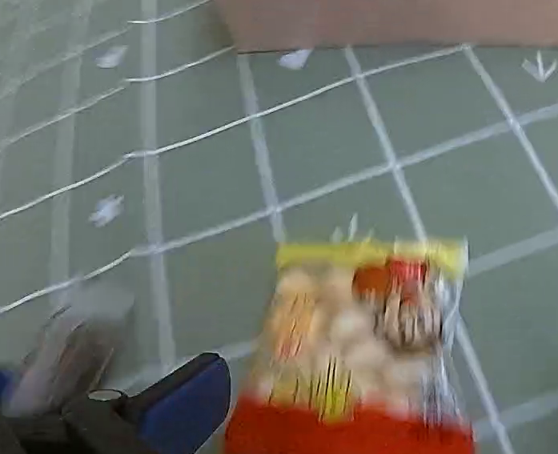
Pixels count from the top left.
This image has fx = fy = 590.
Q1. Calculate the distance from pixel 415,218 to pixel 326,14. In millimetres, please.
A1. Approximately 101 millimetres.

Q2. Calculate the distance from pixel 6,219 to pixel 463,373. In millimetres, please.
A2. Approximately 216 millimetres.

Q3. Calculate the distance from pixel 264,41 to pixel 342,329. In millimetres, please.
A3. Approximately 154 millimetres.

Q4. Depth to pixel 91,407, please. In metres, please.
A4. It's 0.091 metres away.

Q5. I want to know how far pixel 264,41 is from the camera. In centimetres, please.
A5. Estimated at 26.3 centimetres.

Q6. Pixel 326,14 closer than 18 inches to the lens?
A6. yes

